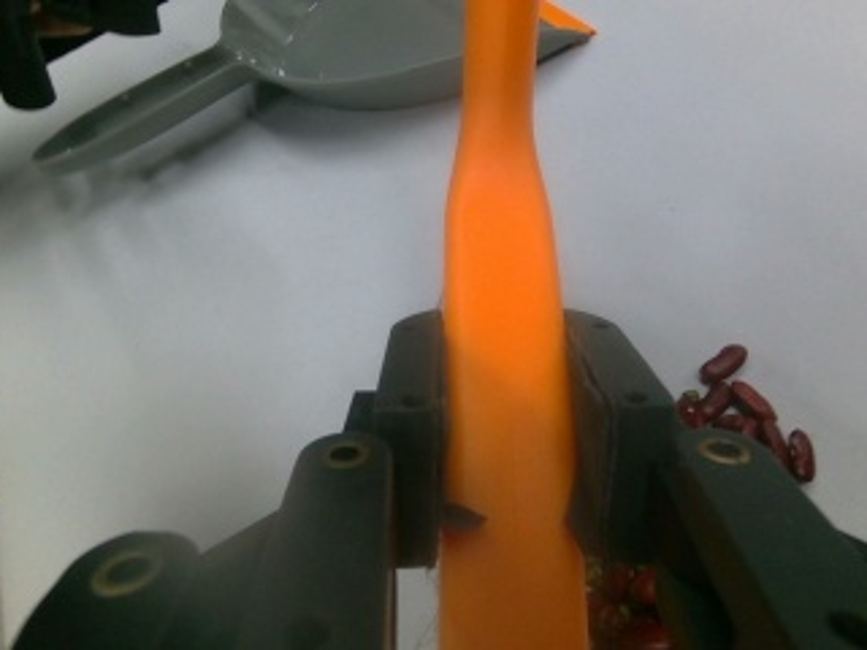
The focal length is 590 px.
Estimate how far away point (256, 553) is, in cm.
6.5
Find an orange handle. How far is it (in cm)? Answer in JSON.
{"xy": [510, 561], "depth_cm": 7.7}
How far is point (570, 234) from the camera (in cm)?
22.2
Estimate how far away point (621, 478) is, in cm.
7.5
